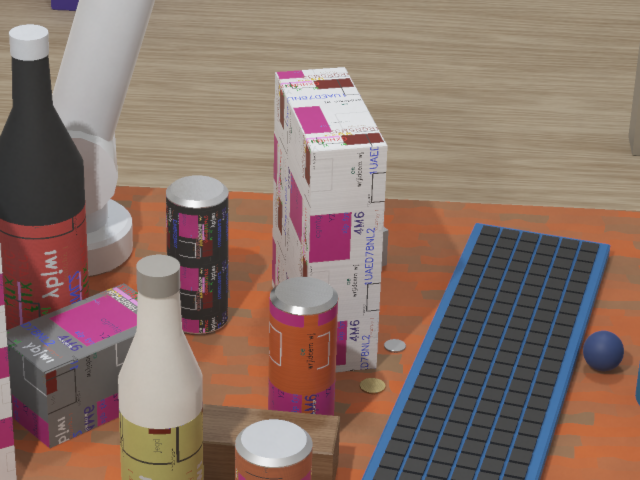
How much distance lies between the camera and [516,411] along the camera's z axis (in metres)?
1.520

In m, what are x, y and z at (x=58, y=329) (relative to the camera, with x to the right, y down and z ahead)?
(-0.210, 0.072, 1.505)

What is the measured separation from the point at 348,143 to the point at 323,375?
186 mm

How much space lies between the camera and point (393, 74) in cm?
414.6

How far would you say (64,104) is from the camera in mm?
1653

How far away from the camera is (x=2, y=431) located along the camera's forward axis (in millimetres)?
1409

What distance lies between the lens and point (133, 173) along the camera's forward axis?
3714mm

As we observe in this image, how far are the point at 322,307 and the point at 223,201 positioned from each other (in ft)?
0.620

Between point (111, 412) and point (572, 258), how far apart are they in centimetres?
47.3

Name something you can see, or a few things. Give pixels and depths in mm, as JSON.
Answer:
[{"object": "coin", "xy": [394, 345], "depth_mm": 1626}, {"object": "can", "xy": [199, 250], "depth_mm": 1588}]

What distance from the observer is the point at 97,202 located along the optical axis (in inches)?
66.20

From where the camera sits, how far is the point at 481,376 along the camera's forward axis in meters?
1.562

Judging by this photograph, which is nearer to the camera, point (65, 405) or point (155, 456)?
point (155, 456)

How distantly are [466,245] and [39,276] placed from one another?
1.434 feet

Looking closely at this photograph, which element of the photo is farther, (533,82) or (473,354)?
(533,82)

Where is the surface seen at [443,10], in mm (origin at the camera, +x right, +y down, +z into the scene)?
(294, -547, 4464)

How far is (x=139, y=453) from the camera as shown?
133.5 cm

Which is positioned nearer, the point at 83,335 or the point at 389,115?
the point at 83,335
